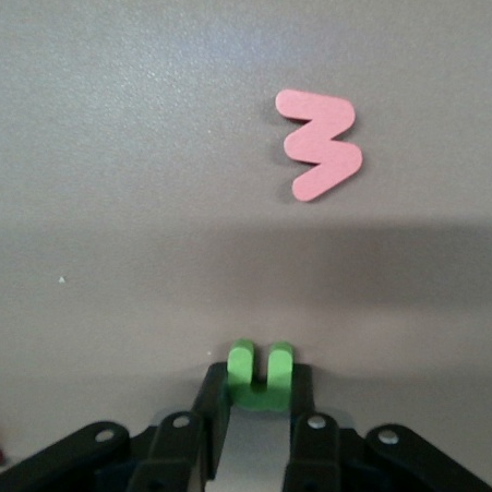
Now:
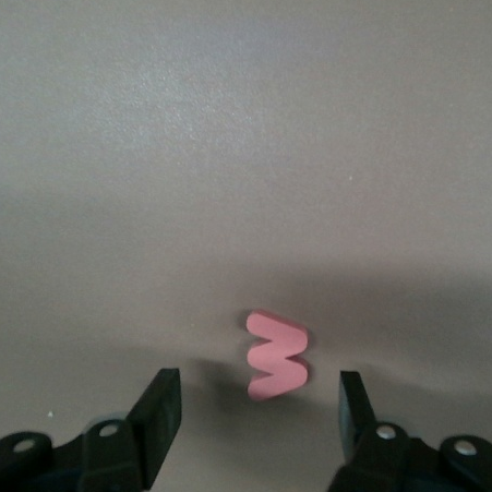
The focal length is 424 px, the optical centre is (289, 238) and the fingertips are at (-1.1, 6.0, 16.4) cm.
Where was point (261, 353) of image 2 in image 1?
[300, 138]
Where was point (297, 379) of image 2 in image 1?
[349, 164]
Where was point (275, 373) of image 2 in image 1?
[322, 161]
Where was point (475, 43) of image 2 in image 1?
out of view
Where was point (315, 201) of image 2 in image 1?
out of view
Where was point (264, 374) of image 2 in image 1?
[308, 166]
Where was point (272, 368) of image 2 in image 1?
[316, 155]
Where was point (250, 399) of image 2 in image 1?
[296, 199]
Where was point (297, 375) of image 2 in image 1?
[349, 160]
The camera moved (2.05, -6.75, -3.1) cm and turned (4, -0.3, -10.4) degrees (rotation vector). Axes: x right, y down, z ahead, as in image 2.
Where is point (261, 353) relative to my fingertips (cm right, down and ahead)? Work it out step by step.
In image 1: (300, 138)
Lens distortion: small
Without the rotation = (300, 138) rotated by (-4, 0.3, 10.4) degrees = (317, 172)
Shift in y = 172 - 353 = -181 px
Pixels from centre = 172 - 238 = -66 px
Depth = (focal length × move down - pixels from centre × move ahead) / shift = (424 × (-6.75) - (-66) × (-3.1)) / (-181) = (-2862 - 204.6) / (-181) = -3066.6 / (-181) = 16.9 cm
Right of the camera = (x - centre x) × depth / focal length = (261 - 289) × 16.9 / 424 = -1.1 cm
Down from the camera = (y - centre y) × depth / focal length = (353 - 238) × 16.9 / 424 = 4.6 cm
From the fingertips = (right, down, depth) - fingertips = (-1.1, 4.6, 16.9) - (-1.1, 6.0, 16.4) = (0.0, -1.4, 0.5) cm
Between the fingers? maybe
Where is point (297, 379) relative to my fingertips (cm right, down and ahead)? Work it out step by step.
In image 1: (349, 164)
Lens distortion: small
Without the rotation = (349, 164) rotated by (-4, 0.3, 10.4) degrees = (360, 206)
Shift in y = 206 - 379 = -173 px
Pixels from centre = 206 - 238 = -32 px
Depth = (focal length × move down - pixels from centre × move ahead) / shift = (424 × (-6.75) - (-32) × (-3.1)) / (-173) = (-2862 - 99.2) / (-173) = -2961.2 / (-173) = 17.1 cm
Right of the camera = (x - centre x) × depth / focal length = (297 - 289) × 17.1 / 424 = 0.3 cm
Down from the camera = (y - centre y) × depth / focal length = (379 - 238) × 17.1 / 424 = 5.7 cm
From the fingertips = (right, down, depth) - fingertips = (0.3, 5.7, 17.1) - (-1.1, 6.0, 16.4) = (1.4, -0.3, 0.7) cm
Between the fingers? maybe
